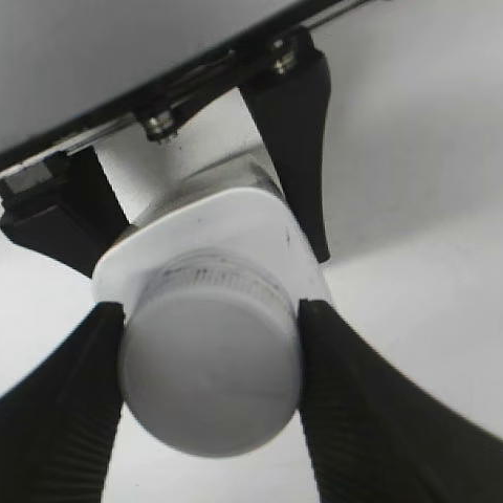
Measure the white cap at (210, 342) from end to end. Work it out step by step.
Physical size ≈ 4.2 cm
Opposite edges: (210, 252), (210, 456)
Apparent size = 456 − 252 = 204 px
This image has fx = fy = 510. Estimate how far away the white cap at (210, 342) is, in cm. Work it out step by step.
Depth = focal length × physical size / apparent size = 510 × 4.2 / 204 = 10.5 cm
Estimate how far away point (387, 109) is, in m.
0.211
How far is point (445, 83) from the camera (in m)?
0.206
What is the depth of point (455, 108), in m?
0.208
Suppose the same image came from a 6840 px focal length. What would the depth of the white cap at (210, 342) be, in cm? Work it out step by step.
Depth = focal length × physical size / apparent size = 6840 × 4.2 / 204 = 140.8 cm
